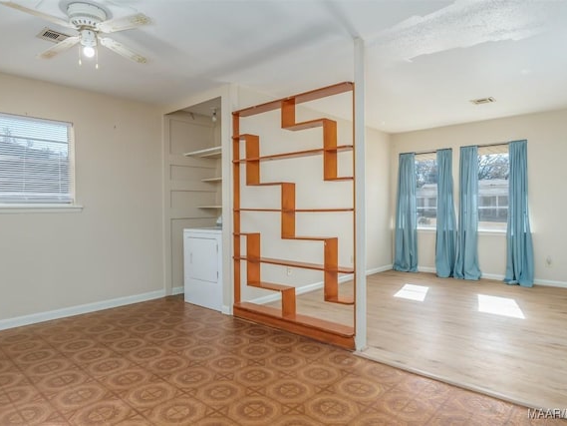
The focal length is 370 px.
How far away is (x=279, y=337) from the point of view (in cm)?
348

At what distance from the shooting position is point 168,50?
3265 mm

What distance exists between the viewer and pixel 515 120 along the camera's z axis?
5.94 metres

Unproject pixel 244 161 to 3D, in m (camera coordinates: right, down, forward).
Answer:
(-0.44, -0.58, 4.13)

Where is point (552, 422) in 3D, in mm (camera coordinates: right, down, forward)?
(1515, 1180, 2123)

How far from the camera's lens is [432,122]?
247 inches

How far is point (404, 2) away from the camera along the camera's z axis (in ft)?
8.47

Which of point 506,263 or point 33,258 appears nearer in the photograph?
point 33,258

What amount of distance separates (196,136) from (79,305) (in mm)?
2789

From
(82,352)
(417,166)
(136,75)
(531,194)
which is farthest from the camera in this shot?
(417,166)

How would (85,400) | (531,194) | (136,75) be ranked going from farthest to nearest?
(531,194), (136,75), (85,400)

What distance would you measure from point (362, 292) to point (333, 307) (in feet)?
4.49

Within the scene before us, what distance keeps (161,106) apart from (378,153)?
12.9 feet

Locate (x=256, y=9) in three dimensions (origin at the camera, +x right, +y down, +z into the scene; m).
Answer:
(-0.19, -1.46, 2.63)

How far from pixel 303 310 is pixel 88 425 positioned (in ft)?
8.73

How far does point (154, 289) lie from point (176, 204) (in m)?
1.22

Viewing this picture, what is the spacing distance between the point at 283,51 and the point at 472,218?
4559 millimetres

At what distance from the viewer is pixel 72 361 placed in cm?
292

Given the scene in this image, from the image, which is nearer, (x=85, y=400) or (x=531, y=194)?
(x=85, y=400)

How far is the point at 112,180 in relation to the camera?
4.56m

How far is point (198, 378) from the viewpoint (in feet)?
8.58

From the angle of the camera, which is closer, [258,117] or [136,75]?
[136,75]

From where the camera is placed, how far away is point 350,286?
5692 millimetres
